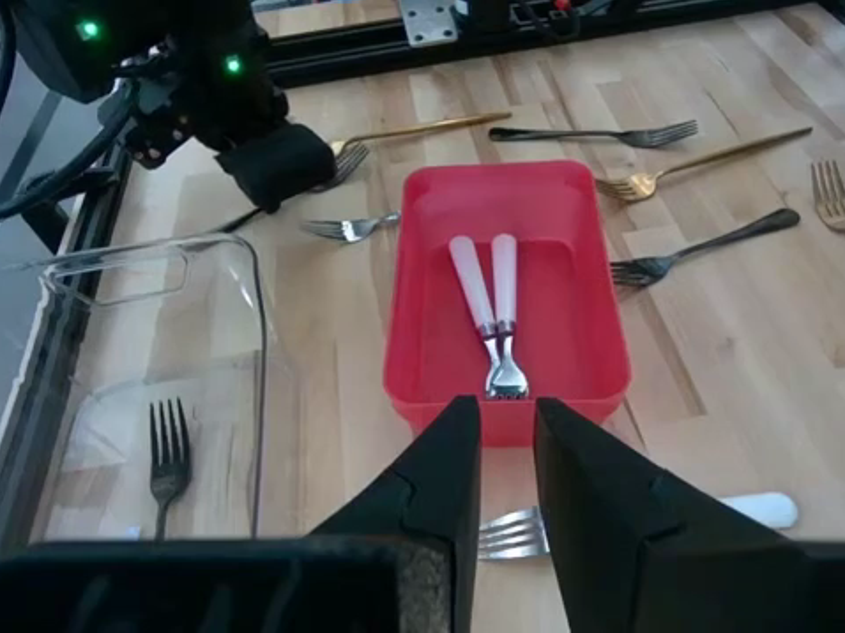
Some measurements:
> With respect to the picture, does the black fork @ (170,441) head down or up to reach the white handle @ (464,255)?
up
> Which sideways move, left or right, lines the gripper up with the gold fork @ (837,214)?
right
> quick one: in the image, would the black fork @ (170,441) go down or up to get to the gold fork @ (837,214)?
up
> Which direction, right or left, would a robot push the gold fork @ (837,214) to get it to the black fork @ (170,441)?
left
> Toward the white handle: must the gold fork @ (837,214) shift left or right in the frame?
left
